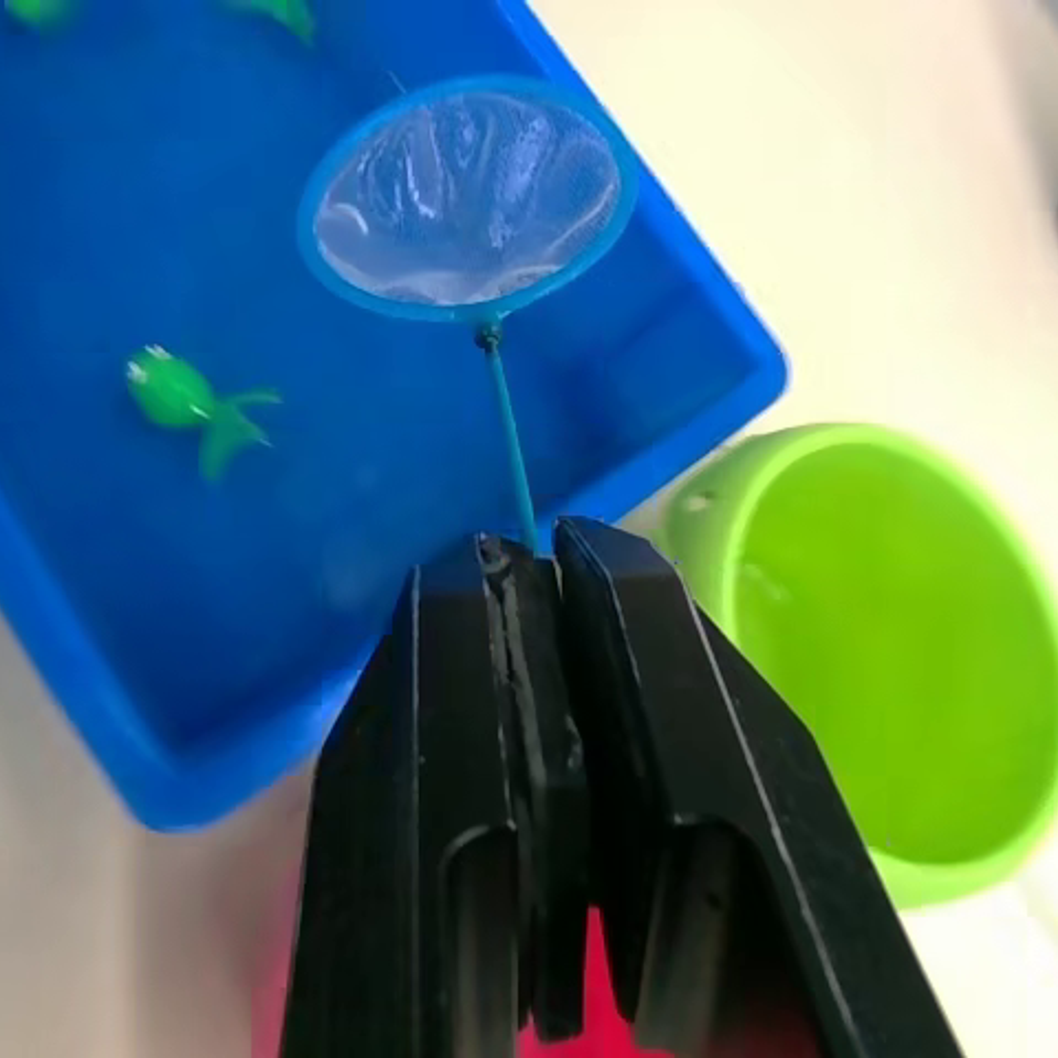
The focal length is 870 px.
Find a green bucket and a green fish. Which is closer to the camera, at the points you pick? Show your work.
Green bucket: pixel (955, 644), depth ≈ 24.1 cm
Green fish: pixel (177, 397), depth ≈ 21.9 cm
Comparison: 21.9 < 24.1
Closer to the camera: green fish
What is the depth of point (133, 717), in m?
0.153
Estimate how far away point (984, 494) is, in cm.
22.8
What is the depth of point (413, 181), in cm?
19.6
